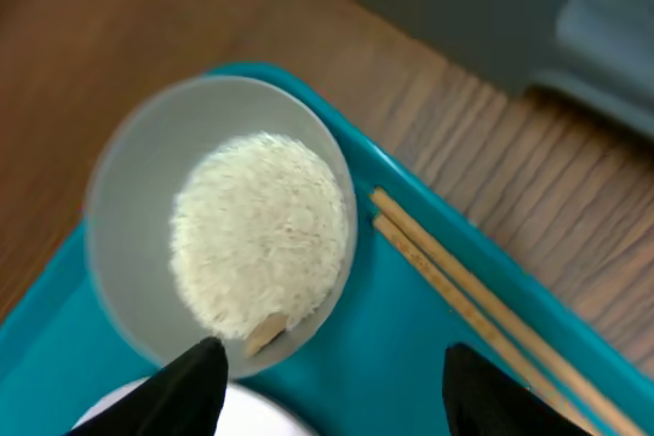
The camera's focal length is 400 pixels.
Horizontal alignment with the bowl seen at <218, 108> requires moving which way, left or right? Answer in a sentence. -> With respect to the fingers, the bowl seen at <218, 108> is located on the left.
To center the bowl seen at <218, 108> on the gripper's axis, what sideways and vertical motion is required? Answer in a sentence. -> To center the bowl seen at <218, 108> on the tool axis, the gripper moves 48 mm to the left and 42 mm up.
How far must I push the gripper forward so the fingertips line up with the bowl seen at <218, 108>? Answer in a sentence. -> In the pointing direction, the distance still to close between the jaws and the bowl seen at <218, 108> is 96 mm.
